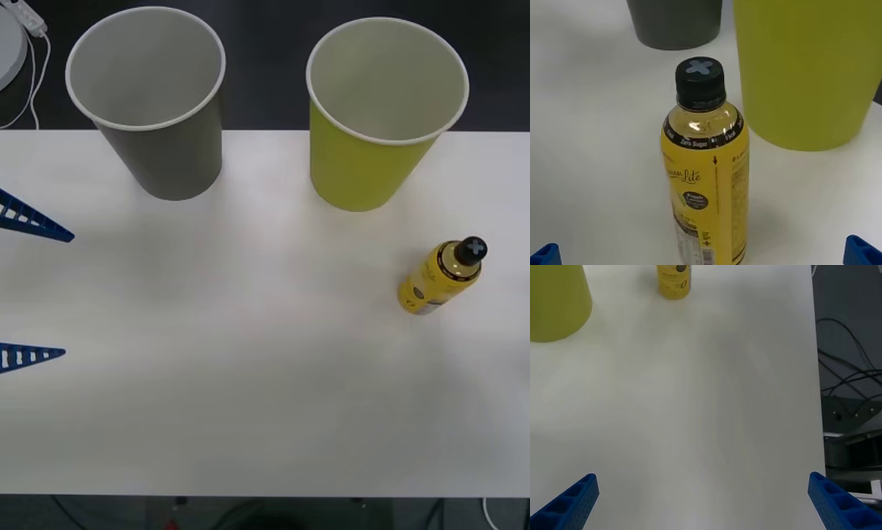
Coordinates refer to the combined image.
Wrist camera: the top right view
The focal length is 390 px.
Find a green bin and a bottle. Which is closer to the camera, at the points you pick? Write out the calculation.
Green bin: pixel (828, 28), depth ~ 34.5 cm
Bottle: pixel (706, 170), depth ~ 25.5 cm
Compare the depths: 25.5 < 34.5
Answer: bottle
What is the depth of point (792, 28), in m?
0.36
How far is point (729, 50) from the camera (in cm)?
65.9
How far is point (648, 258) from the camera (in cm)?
37.6
